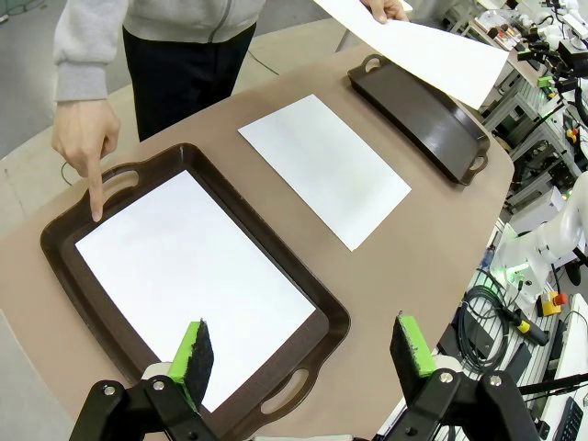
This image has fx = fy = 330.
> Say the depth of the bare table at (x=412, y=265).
0.572 m
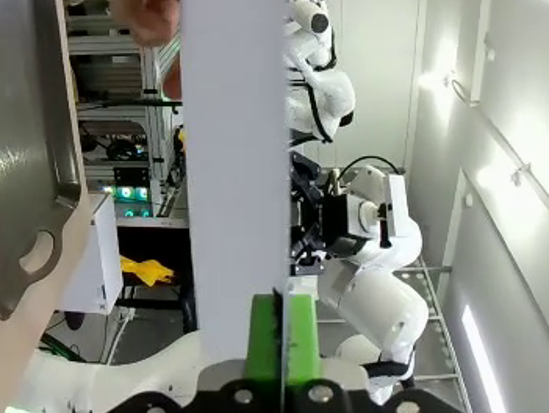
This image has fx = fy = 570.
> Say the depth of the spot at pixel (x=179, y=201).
2.577 m
